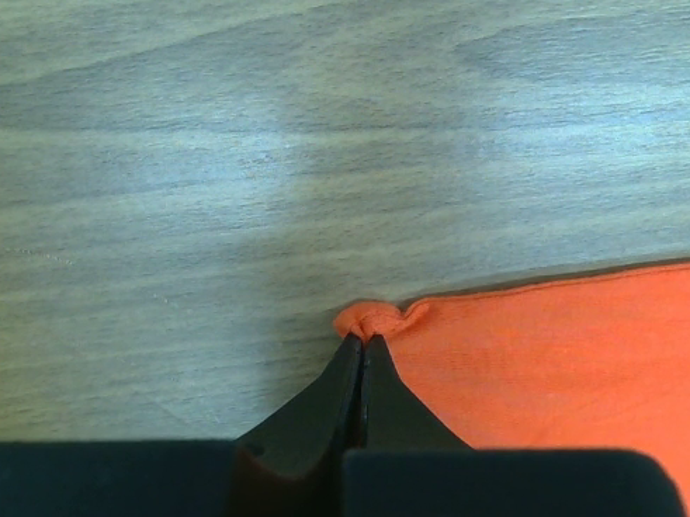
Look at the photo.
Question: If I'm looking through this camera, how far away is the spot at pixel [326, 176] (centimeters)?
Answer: about 14.2 centimeters

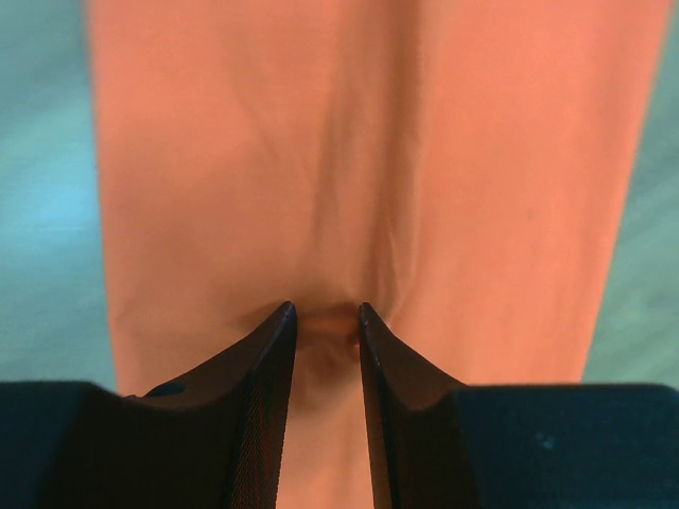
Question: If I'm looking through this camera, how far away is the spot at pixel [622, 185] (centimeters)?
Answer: about 17.2 centimeters

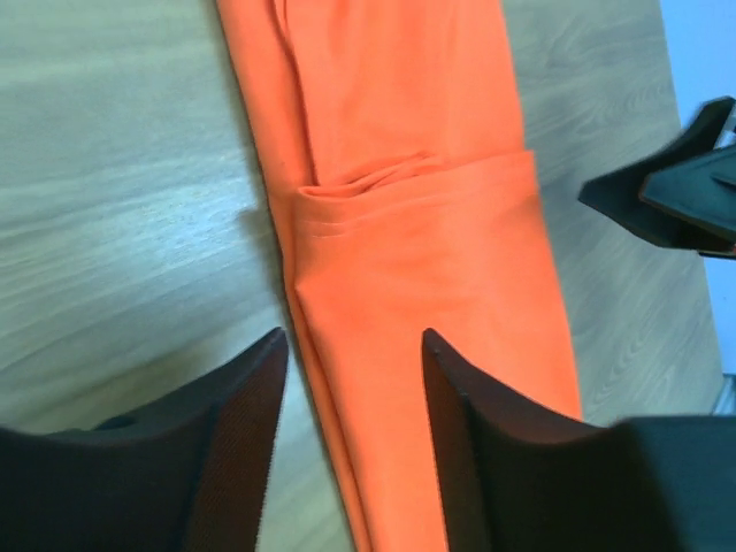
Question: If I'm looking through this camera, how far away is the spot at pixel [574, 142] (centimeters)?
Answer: about 37.2 centimeters

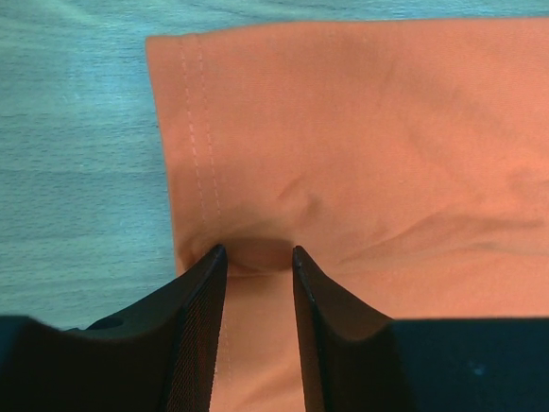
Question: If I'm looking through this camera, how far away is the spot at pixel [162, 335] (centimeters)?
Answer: about 6.5 centimeters

